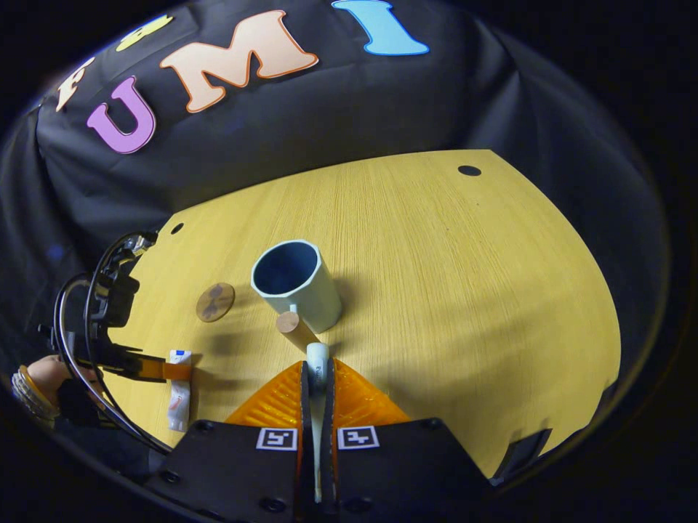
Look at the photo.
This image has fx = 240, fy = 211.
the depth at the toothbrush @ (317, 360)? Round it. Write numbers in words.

thirteen centimetres

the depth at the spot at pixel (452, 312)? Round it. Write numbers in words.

twenty-three centimetres

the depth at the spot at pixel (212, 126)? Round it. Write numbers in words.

forty-five centimetres

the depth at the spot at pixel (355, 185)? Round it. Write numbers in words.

forty-six centimetres

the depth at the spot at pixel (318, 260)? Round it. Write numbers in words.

twenty-one centimetres

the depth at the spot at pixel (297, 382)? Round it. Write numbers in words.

eleven centimetres

